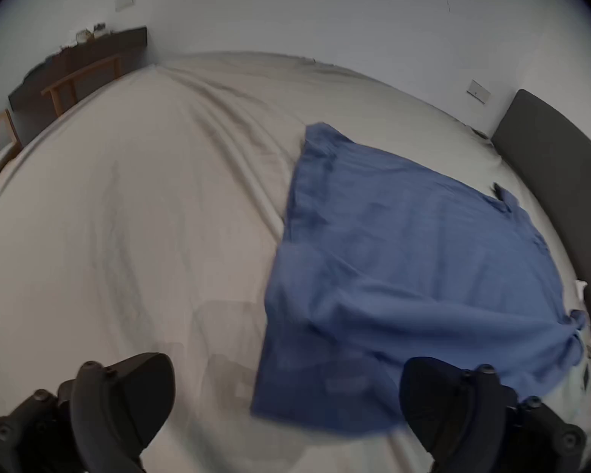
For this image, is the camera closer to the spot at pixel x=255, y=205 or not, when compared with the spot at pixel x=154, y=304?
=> No
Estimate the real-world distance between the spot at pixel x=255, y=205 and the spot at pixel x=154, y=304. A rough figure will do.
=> 127mm
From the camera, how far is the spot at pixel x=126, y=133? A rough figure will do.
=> 270mm
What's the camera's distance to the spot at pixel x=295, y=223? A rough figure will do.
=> 199mm
